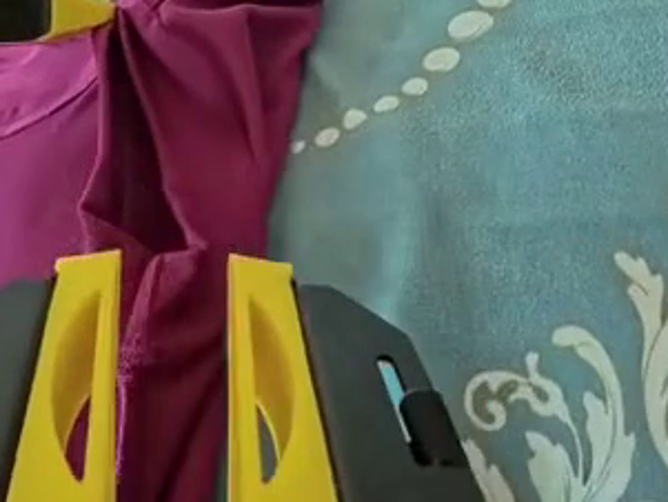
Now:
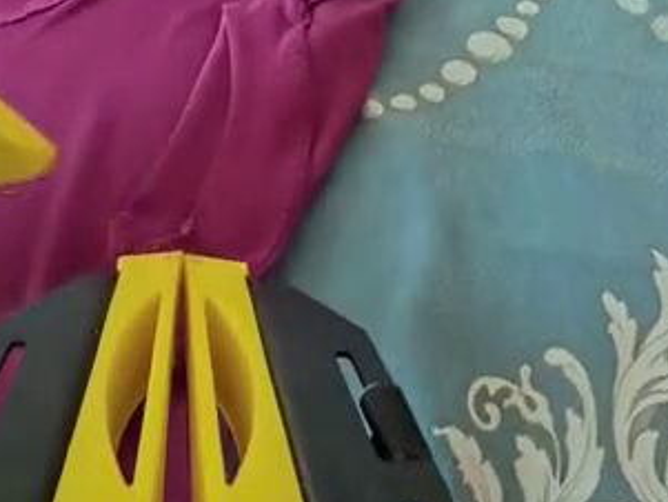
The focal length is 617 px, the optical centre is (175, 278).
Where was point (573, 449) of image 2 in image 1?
[597, 441]
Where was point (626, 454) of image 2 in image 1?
[665, 437]
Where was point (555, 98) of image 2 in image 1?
[544, 58]
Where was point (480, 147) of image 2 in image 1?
[466, 130]
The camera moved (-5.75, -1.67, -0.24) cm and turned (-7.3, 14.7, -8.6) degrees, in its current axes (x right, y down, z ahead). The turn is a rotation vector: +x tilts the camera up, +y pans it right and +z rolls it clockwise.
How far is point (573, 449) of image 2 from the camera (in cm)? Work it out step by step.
Match in image 1: (597, 441)
Lens distortion: too large to triangulate
Depth by eye ≈ 15.9 cm
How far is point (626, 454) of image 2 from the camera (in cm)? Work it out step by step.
Match in image 1: (665, 437)
Lens distortion: too large to triangulate
Depth by eye ≈ 15.3 cm
